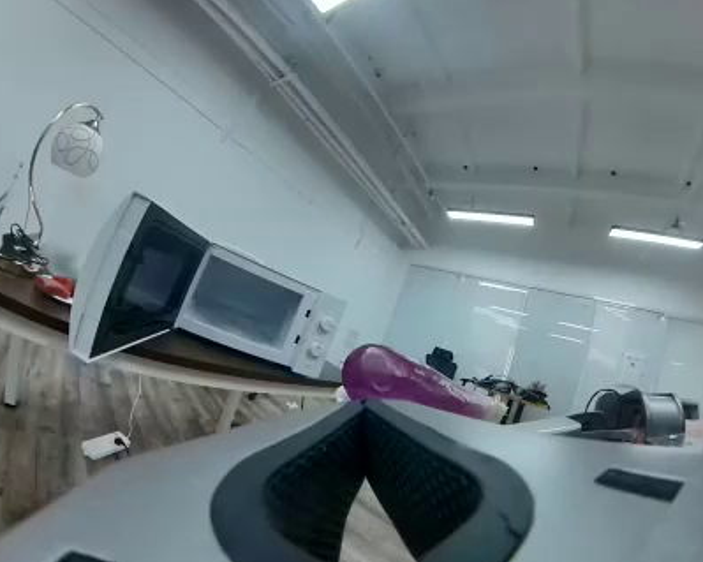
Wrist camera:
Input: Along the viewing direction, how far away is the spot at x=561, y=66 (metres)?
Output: Close to 1.642 metres.
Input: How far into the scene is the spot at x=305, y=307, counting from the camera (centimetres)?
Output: The spot at x=305, y=307 sits about 74.8 centimetres away.
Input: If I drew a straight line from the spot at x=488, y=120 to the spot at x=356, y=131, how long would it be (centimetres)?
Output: Around 165.2 centimetres, point to point.
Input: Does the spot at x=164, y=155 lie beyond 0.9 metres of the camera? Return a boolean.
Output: true
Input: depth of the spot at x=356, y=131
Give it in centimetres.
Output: Its depth is about 303.2 centimetres.
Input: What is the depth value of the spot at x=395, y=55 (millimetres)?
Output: It's about 2357 millimetres away.
